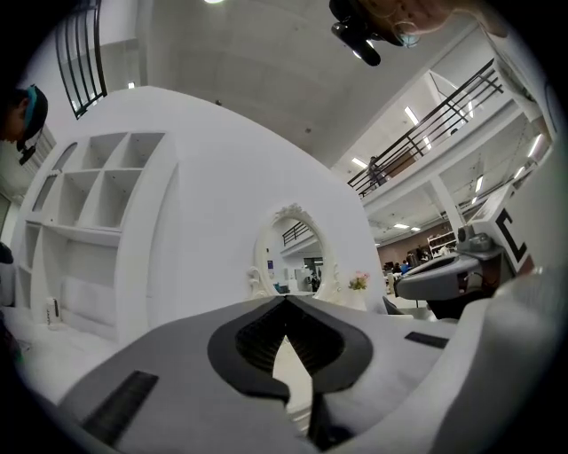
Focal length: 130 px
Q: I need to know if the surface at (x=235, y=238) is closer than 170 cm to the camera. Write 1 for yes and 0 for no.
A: 1
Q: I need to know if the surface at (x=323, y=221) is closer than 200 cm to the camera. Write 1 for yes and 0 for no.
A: 1
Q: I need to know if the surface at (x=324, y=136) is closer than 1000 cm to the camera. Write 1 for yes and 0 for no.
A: 1
